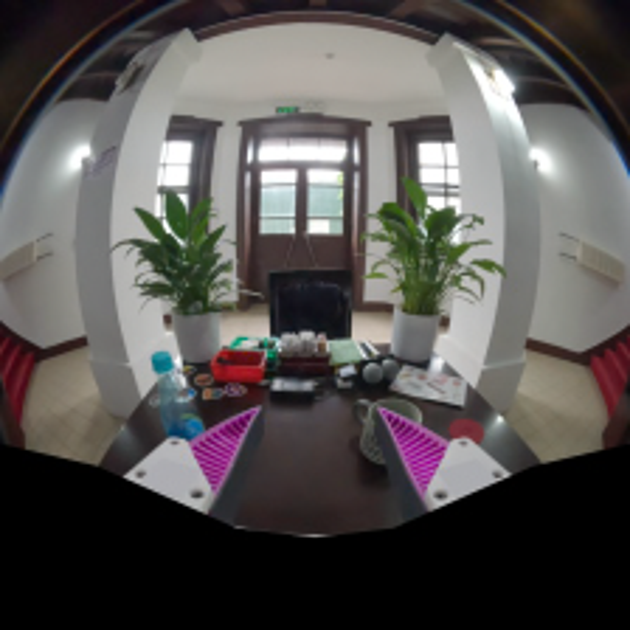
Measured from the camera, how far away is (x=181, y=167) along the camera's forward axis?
2.879 metres

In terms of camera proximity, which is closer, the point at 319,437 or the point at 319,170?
the point at 319,437

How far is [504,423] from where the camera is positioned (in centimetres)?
39.8

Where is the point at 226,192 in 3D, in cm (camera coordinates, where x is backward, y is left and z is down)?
(-317.2, 134.5, -180.3)

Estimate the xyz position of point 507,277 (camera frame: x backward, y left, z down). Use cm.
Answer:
(-99.3, -101.2, -19.4)

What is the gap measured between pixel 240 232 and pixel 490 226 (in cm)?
322.4

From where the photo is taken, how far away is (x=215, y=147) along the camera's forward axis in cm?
287.3

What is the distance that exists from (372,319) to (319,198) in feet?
6.734

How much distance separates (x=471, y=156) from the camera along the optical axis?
1029 mm

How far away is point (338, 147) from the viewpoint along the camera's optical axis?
3.296 meters

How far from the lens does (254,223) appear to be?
3.660 metres

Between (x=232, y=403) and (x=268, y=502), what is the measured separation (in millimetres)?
288

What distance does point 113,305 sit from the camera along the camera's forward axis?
38.41 inches

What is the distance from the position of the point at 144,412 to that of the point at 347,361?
1.833 ft

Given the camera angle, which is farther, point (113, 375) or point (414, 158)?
point (414, 158)

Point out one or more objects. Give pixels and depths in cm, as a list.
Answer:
- dark table (316, 465): 37.7 cm

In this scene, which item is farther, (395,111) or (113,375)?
(395,111)

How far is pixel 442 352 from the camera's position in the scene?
1.595 m
